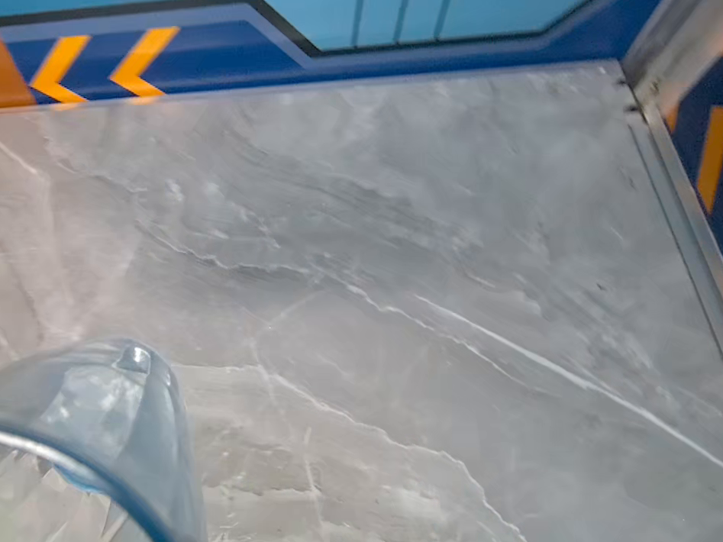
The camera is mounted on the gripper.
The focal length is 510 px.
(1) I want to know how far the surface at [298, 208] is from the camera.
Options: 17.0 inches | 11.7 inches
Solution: 17.0 inches
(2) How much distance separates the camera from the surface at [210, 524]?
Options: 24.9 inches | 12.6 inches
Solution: 12.6 inches
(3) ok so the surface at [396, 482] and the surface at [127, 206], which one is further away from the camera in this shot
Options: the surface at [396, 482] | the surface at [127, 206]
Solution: the surface at [127, 206]
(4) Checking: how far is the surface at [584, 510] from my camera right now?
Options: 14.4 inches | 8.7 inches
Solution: 14.4 inches
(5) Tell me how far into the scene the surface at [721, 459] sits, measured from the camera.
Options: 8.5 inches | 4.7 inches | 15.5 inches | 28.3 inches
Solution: 15.5 inches
